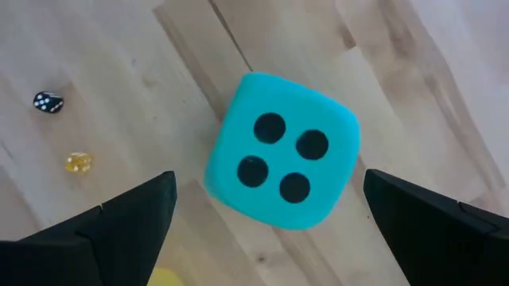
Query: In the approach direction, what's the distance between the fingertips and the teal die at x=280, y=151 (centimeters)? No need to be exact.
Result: 4
